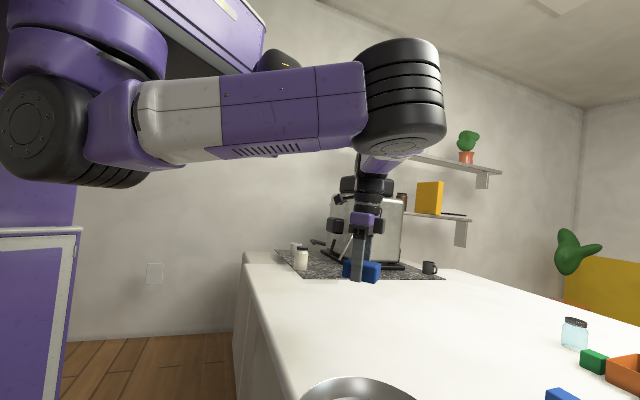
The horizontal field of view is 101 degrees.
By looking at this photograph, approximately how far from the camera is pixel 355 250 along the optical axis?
0.593 metres

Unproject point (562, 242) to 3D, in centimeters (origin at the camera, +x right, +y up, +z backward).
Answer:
(276.5, -48.5, -301.9)

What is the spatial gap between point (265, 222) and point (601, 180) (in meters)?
4.483

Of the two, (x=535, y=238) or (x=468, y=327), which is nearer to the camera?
(x=468, y=327)

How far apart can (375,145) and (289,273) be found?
1153 millimetres

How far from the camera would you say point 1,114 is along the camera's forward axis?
0.287m

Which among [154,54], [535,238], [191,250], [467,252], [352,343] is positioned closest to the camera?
[154,54]

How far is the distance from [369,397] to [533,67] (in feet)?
12.601

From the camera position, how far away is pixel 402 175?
8.926ft

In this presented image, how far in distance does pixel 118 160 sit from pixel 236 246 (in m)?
1.966

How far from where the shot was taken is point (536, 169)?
3.487m

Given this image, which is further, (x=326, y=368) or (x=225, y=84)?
(x=326, y=368)

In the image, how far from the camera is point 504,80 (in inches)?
127.35

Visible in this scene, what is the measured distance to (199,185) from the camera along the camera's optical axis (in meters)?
2.042

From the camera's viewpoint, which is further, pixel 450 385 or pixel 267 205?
pixel 267 205

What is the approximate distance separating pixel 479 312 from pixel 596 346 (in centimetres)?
33.1

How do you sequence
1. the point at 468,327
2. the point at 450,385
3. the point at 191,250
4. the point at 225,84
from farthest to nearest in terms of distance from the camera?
the point at 191,250, the point at 468,327, the point at 450,385, the point at 225,84

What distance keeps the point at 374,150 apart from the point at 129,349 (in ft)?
7.362

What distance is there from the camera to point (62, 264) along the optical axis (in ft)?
2.392

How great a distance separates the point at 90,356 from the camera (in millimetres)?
1653

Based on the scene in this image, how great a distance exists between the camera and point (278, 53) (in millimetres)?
415

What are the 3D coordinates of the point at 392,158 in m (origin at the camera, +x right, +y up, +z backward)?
(0.114, 0.065, -0.417)

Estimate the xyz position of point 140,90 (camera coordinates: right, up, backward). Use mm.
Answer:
(-186, 113, -274)
